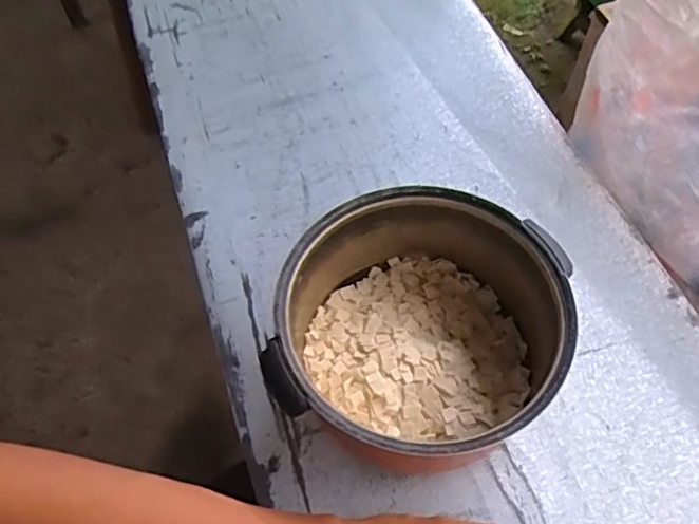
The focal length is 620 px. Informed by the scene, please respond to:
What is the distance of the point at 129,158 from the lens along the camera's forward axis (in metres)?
1.706

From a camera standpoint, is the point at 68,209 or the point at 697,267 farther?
the point at 68,209

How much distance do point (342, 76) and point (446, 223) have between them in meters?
0.310

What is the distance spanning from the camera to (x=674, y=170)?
0.609 meters

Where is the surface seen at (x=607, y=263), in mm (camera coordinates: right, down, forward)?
(245, 2, 591)

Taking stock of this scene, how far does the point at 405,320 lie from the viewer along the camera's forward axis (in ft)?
1.760

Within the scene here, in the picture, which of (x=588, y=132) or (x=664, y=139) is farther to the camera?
(x=588, y=132)

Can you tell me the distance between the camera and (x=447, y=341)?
0.525 m

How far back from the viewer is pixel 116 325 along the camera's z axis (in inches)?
54.69

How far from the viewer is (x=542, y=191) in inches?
25.23

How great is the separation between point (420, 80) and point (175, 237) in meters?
0.953

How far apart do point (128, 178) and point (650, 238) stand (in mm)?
1391

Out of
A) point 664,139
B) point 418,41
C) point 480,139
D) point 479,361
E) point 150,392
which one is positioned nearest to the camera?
point 479,361

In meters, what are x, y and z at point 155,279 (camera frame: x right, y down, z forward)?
(-0.454, 0.041, 1.461)

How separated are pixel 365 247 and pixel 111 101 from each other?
1480 millimetres

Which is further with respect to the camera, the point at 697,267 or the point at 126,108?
the point at 126,108

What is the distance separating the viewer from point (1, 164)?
163.2cm

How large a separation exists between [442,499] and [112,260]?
1.212 metres

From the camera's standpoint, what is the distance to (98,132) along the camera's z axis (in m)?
1.716

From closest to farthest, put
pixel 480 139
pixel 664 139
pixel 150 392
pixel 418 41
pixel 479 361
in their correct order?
pixel 479 361 → pixel 664 139 → pixel 480 139 → pixel 418 41 → pixel 150 392

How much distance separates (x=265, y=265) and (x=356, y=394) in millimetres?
174

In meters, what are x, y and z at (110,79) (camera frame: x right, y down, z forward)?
(-0.700, -0.533, 1.826)

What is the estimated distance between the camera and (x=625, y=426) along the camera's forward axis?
51.5 cm
